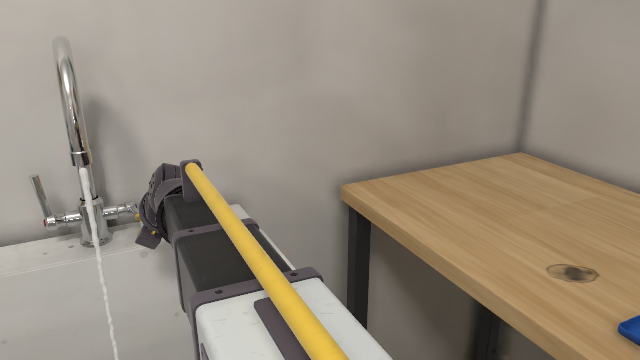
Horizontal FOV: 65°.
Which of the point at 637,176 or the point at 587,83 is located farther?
the point at 587,83

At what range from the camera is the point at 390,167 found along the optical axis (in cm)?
122.4

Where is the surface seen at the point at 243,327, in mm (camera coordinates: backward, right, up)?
(-311, -47, -91)

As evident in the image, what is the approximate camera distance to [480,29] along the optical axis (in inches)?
47.64

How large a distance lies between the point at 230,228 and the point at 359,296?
890mm

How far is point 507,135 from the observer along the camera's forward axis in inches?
53.76

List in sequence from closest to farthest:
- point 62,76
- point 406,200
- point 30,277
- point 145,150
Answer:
point 62,76 < point 30,277 < point 145,150 < point 406,200

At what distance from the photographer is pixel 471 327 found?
1.567m

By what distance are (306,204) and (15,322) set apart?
1.955ft

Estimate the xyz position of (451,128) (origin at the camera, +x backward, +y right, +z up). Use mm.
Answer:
(-1270, 330, 129)

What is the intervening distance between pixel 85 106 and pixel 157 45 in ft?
0.541

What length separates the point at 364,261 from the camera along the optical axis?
1198 mm

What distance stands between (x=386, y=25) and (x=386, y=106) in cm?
17.9

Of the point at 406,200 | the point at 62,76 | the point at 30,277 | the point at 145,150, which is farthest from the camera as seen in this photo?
the point at 406,200

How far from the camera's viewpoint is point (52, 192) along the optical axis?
0.905 meters

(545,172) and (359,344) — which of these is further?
(545,172)

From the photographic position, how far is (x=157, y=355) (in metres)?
0.941

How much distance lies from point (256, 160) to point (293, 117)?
120 mm

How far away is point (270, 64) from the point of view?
3.305ft

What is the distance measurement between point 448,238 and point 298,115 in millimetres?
402

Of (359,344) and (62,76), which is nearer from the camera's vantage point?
(359,344)

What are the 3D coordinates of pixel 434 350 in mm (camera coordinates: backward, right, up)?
(-1523, 345, -513)

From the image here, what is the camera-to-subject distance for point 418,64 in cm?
116.4
